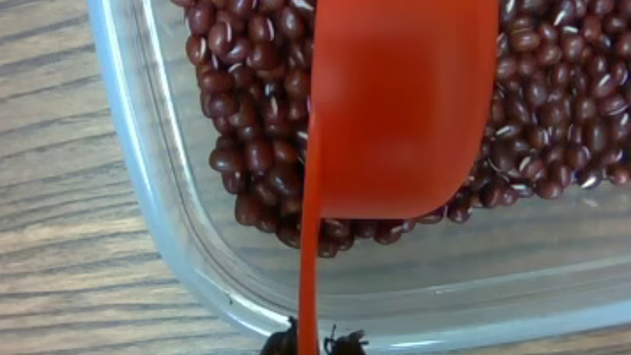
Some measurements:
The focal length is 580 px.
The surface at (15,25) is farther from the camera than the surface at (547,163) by 1 inch.
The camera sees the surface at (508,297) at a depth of 7 inches.
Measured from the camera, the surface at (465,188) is 6 inches away.
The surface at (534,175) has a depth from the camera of 6 inches.
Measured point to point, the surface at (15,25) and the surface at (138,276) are 3 inches apart.
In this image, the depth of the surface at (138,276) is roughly 8 inches.
